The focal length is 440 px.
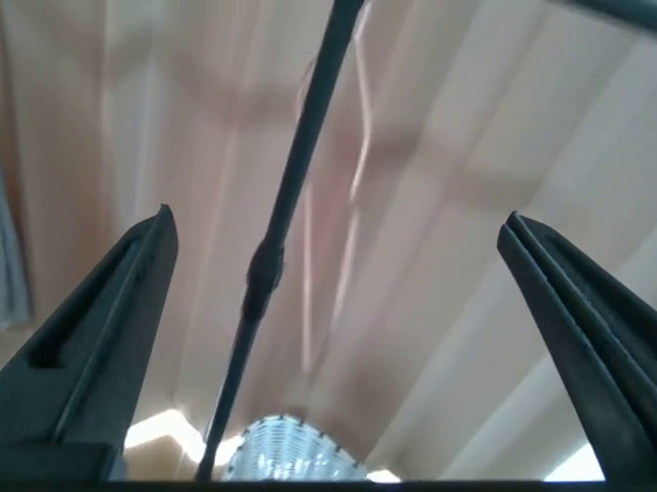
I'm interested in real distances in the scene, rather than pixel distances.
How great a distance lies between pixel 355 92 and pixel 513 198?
0.258 metres

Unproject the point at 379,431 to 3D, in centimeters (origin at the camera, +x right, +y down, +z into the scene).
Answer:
(10.7, 38.9, 93.2)

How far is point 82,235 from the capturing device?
629 mm

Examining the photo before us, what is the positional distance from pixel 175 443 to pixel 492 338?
0.668m

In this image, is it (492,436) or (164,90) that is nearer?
(164,90)

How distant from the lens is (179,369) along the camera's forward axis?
0.805 meters

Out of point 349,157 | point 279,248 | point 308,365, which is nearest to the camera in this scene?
point 279,248

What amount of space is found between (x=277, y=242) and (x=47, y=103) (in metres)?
0.346

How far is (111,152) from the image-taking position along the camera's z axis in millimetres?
550

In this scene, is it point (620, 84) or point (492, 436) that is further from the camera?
point (492, 436)

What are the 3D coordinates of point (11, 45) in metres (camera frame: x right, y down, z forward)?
(-0.347, -0.220, 0.466)

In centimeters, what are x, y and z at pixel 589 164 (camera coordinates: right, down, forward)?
(32.8, -10.2, 56.9)

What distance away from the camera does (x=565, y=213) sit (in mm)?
611

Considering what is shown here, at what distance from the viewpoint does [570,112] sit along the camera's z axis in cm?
53.1

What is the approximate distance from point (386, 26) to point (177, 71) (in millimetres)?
235

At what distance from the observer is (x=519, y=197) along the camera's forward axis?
59.7cm

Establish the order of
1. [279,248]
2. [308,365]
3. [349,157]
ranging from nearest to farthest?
[279,248], [349,157], [308,365]

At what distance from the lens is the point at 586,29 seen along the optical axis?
479 millimetres

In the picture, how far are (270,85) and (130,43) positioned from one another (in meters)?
0.157

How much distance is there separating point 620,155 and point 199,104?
20.37 inches

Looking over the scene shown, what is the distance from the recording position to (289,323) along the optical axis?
0.733 meters

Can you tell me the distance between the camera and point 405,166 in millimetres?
568

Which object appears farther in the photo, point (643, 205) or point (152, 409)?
point (152, 409)
